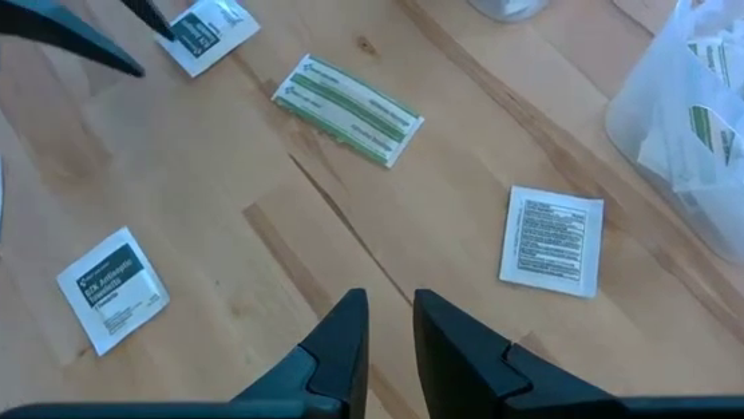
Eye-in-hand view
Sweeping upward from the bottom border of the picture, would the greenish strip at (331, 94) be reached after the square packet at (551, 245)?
Yes
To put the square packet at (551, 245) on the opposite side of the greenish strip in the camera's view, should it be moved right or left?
Left
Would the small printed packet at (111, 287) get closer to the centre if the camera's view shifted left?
Yes
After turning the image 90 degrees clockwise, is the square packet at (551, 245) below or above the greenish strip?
Below
